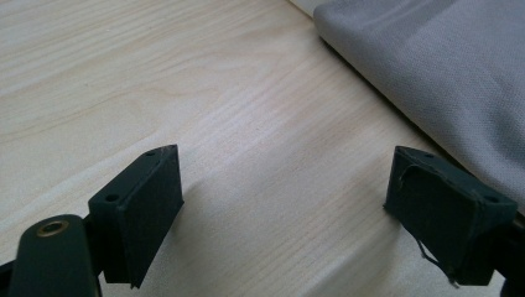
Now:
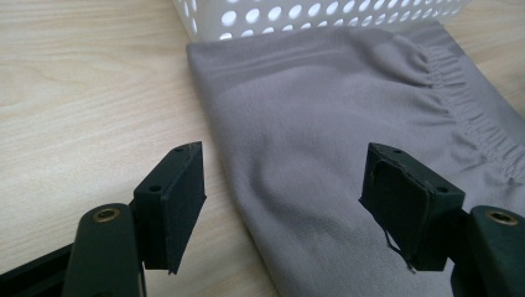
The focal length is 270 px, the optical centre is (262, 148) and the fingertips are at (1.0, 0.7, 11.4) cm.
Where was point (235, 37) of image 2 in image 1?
out of view
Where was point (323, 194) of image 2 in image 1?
out of view
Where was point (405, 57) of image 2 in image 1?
out of view
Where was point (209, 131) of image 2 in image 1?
[380, 104]
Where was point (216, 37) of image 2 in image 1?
out of view
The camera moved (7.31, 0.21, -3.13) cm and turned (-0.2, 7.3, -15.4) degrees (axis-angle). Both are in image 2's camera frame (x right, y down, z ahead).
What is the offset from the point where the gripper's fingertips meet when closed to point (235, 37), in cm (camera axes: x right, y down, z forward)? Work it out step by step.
Match in image 1: out of view, so can't triangulate
Depth ≈ 16.6 cm
Right of the camera = (x - centre x) * depth / focal length = (235 - 262) * 16.6 / 270 = -1.7 cm
Down from the camera = (y - centre y) * depth / focal length = (37 - 148) * 16.6 / 270 = -6.8 cm
From the fingertips = (right, down, depth) - fingertips = (-1.7, -6.8, 16.6) - (1.0, 0.7, 11.4) = (-2.7, -7.5, 5.2) cm
Would closing now pinch that exact spot? no
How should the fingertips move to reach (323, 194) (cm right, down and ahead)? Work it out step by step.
Match in image 1: out of view, so can't triangulate
Depth ≈ 14.4 cm
Right of the camera = (x - centre x) * depth / focal length = (323 - 262) * 14.4 / 270 = 3.3 cm
Down from the camera = (y - centre y) * depth / focal length = (194 - 148) * 14.4 / 270 = 2.5 cm
From the fingertips = (right, down, depth) - fingertips = (3.3, 2.5, 14.4) - (1.0, 0.7, 11.4) = (2.3, 1.8, 3.0) cm
Would closing now pinch that exact spot? no
